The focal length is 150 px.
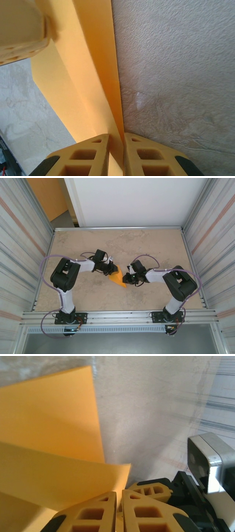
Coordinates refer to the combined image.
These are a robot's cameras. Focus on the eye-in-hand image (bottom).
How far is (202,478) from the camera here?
131 mm

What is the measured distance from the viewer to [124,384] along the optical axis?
0.362 ft

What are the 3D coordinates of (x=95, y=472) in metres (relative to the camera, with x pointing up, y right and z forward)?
(-0.014, -0.011, 0.077)

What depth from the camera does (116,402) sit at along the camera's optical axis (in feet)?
0.358

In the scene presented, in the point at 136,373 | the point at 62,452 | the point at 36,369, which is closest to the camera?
the point at 36,369

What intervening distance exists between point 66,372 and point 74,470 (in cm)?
4.7

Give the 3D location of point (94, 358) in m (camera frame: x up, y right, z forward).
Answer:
(0.047, -0.013, 0.081)

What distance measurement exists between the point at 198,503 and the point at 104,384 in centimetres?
12.8

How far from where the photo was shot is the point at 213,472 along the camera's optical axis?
11.6 centimetres

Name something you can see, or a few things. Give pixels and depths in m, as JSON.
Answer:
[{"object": "paper", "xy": [45, 419], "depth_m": 0.069}]

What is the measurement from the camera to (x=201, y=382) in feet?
1.087

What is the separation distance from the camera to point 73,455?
9.2 centimetres

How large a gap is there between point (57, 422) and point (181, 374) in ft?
0.647

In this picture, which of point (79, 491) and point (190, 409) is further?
point (190, 409)

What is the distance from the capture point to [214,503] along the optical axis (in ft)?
0.424

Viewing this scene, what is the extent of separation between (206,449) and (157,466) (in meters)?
0.145

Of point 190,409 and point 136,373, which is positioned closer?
point 136,373

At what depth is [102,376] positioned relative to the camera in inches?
3.55
